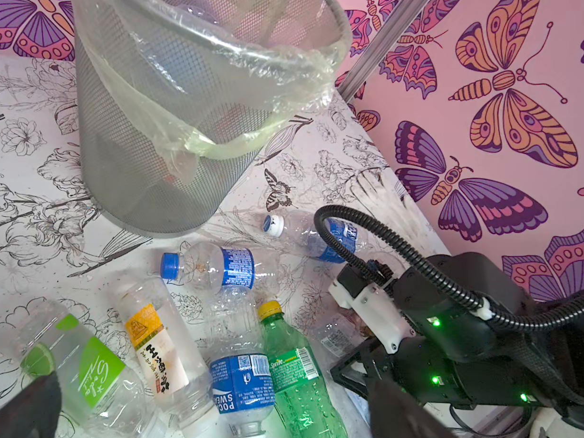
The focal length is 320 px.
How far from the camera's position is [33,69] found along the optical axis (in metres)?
0.432

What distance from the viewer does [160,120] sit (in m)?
0.230

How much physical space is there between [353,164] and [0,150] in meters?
0.660

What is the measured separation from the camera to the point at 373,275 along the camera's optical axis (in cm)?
38.5

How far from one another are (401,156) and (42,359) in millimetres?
836

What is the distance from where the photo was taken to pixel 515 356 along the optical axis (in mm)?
278

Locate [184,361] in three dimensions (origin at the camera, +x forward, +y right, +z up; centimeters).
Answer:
(30.0, -10.7, -13.1)

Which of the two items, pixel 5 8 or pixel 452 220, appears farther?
pixel 452 220

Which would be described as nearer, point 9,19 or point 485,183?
point 9,19

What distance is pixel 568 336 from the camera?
0.292 metres

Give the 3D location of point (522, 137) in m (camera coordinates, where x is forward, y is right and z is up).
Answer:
(0.701, 0.404, 0.140)

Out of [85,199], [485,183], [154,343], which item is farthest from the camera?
[485,183]

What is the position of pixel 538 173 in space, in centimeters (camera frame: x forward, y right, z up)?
(69.2, 42.2, 7.7)

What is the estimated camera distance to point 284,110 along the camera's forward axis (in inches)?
8.97

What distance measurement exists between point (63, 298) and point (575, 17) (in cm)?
85.9

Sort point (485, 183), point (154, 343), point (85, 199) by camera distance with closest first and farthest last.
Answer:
point (154, 343), point (85, 199), point (485, 183)

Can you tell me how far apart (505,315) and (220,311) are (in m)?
0.281

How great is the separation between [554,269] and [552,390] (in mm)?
494

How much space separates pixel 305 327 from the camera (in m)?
0.470

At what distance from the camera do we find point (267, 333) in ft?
1.313

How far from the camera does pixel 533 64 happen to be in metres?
0.678

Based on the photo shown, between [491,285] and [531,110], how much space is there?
545 millimetres

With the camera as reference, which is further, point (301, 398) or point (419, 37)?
point (419, 37)
